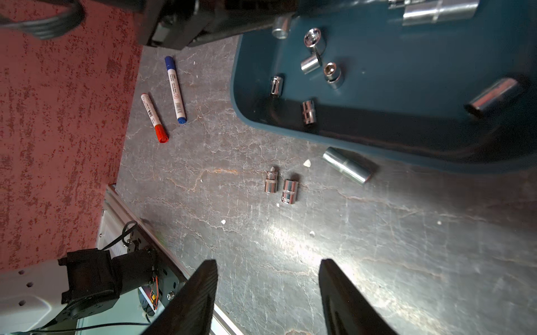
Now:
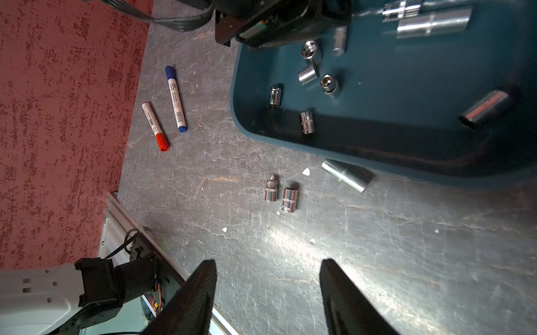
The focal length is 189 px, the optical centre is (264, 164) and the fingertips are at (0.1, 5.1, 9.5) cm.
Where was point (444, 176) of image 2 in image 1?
[451, 162]
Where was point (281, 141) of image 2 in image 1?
[282, 129]
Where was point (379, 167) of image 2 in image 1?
[383, 154]
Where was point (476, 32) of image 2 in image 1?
[485, 19]
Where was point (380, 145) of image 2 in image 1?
[383, 135]
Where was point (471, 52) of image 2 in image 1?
[479, 39]
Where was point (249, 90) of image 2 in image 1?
[250, 79]
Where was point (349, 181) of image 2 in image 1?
[351, 172]
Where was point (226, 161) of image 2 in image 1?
[226, 152]
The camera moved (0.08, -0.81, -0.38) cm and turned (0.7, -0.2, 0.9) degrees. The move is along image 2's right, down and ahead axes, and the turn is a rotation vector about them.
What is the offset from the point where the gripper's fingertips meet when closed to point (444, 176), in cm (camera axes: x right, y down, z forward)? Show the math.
In image 1: (451, 162)
Lens distortion: small, but non-square pixels can throw off triangulation
Estimated depth ≈ 11.2 cm
Right of the camera = (x - centre x) · depth / focal length = (444 - 264) · 11.2 / 189 = 10.7 cm
Down from the camera = (y - centre y) · depth / focal length = (176 - 164) · 11.2 / 189 = 0.7 cm
Offset = (right, down, depth) - fingertips = (10.7, 0.7, 11.2) - (0.1, 5.1, 9.5) = (10.6, -4.4, 1.7) cm
Would closing now pinch that exact spot? no
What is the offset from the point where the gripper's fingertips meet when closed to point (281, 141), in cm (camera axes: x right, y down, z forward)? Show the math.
In image 1: (282, 129)
Lens distortion: small
Corrected for the turn = (282, 129) rotated by (-0.7, 0.2, -0.9) degrees = (282, 131)
Shift in y = 131 - 141 = -10 px
Pixels from centre = 131 - 164 = -33 px
Depth = (focal length · move down - pixels from centre · move ahead) / shift = (189 · (-0.81) - (-33) · (-0.38)) / (-10) = (-153.09 - 12.54) / (-10) = -165.63 / (-10) = 16.6 cm
Right of the camera = (x - centre x) · depth / focal length = (281 - 264) · 16.6 / 189 = 1.5 cm
Down from the camera = (y - centre y) · depth / focal length = (141 - 164) · 16.6 / 189 = -2.0 cm
Offset = (right, down, depth) - fingertips = (1.5, -2.0, 16.6) - (0.1, 5.1, 9.5) = (1.4, -7.1, 7.1) cm
Would closing now pinch that exact spot? no
